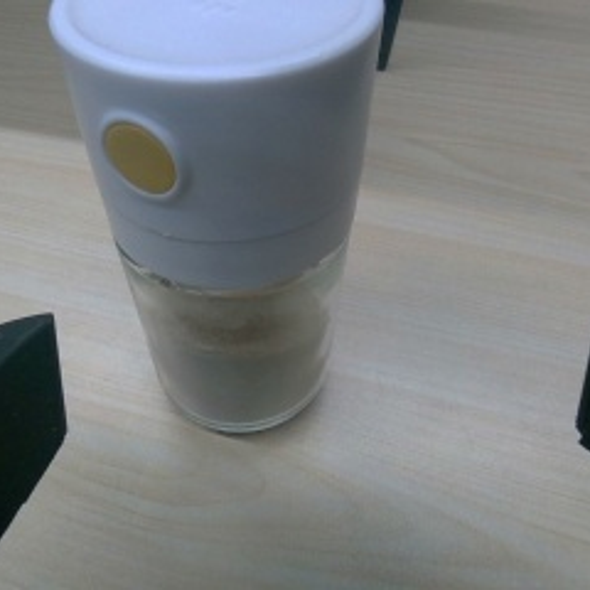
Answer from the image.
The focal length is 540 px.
The distance between the lens and the cup at pixel (222,84) is 10cm.
